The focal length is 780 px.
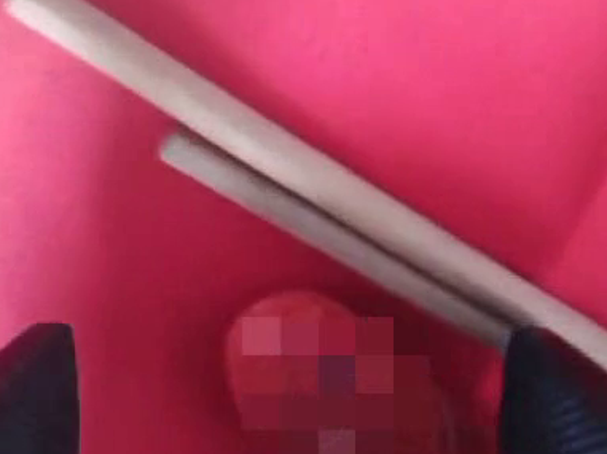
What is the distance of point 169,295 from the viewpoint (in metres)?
0.130

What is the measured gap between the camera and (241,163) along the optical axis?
11.4 centimetres

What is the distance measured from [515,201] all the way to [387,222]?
2.2 centimetres

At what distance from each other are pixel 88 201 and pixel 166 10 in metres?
0.033

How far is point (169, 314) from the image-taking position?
5.18 inches

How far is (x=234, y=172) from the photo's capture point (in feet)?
0.373

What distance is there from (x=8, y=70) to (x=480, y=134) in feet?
0.230

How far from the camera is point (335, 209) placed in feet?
0.374

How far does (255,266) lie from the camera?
0.127 meters

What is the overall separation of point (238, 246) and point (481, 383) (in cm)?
4.7

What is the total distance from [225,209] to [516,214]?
4.5cm

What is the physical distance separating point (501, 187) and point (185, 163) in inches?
1.90

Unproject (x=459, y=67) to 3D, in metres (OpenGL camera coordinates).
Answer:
(0.023, 0.023, -0.113)

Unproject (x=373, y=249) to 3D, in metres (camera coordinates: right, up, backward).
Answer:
(0.010, -0.003, -0.118)

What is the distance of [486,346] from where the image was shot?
129 mm

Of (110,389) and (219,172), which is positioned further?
(110,389)

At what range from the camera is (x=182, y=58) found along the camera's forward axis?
11.1 centimetres

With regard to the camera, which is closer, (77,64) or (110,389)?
(77,64)

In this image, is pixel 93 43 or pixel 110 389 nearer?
pixel 93 43

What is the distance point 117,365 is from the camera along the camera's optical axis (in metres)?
0.136

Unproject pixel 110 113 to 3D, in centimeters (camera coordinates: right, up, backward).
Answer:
(-2.9, 1.7, -11.6)
